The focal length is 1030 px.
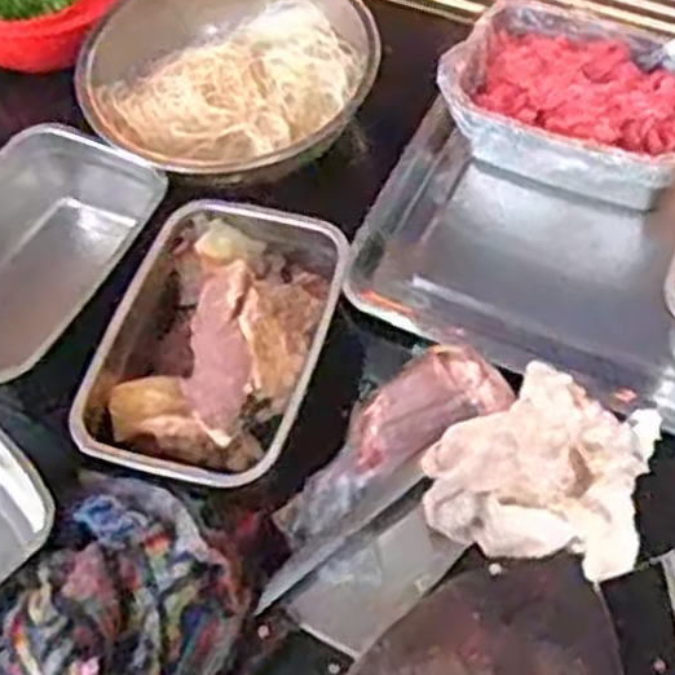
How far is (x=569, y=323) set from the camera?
844mm

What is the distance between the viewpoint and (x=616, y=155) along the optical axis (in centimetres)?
77.9

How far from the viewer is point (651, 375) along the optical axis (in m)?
0.823

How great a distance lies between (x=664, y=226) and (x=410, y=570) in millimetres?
350

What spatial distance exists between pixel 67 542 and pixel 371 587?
198 mm

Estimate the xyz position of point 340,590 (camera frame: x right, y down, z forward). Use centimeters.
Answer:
(0.5, 16.3, 72.2)

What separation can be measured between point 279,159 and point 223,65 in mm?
129

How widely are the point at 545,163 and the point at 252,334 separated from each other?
28.4cm

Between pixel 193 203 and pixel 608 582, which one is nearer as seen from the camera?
pixel 608 582

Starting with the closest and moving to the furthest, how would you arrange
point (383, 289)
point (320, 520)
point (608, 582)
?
point (608, 582), point (320, 520), point (383, 289)

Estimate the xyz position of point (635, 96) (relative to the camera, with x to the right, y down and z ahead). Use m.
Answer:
(0.248, -0.198, 0.818)

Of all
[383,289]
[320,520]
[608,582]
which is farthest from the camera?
[383,289]

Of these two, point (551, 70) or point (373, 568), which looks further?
point (551, 70)

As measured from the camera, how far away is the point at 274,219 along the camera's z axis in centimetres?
80.2

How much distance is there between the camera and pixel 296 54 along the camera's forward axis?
90.0 centimetres

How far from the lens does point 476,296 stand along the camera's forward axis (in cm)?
85.4

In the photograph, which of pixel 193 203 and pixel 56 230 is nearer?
pixel 193 203

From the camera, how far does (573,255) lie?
0.855 m

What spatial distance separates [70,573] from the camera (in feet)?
2.325

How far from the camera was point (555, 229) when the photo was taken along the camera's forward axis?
2.831 ft

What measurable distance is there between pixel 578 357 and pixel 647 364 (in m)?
0.055

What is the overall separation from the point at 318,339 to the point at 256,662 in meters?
0.204

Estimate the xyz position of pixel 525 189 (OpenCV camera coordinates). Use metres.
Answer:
(0.163, -0.127, 0.875)
